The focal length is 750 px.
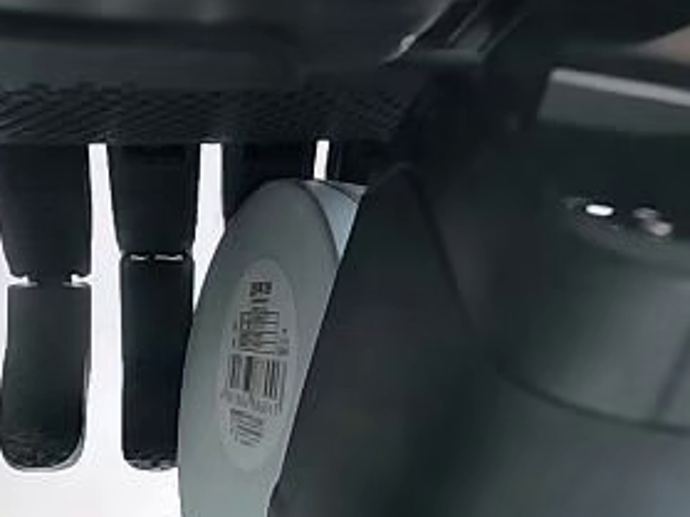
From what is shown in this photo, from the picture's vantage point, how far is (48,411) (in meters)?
0.135

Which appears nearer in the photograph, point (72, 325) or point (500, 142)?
point (500, 142)

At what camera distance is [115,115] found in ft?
0.359

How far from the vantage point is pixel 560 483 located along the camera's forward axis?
0.210 feet

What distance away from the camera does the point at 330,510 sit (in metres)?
0.074

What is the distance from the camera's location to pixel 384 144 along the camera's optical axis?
0.389 ft

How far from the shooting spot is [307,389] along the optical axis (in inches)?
3.11

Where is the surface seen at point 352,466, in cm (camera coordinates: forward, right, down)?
(7.1, 0.1, 2.0)

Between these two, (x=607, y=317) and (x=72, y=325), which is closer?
(x=607, y=317)

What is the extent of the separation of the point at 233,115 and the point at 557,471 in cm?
7.3

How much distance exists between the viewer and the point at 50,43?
58mm

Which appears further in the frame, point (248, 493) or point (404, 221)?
point (248, 493)

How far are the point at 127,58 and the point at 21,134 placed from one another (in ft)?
0.201

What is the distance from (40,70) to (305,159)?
0.081 metres

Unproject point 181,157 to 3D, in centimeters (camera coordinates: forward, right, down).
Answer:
(14.6, -3.3, -2.0)

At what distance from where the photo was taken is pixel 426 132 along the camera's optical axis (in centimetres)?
6.8

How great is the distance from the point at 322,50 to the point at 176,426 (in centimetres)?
10.2

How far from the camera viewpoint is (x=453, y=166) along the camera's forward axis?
64 mm

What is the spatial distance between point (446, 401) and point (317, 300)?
0.106 ft

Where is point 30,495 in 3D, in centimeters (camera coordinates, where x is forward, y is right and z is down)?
(80.8, -36.1, 27.6)
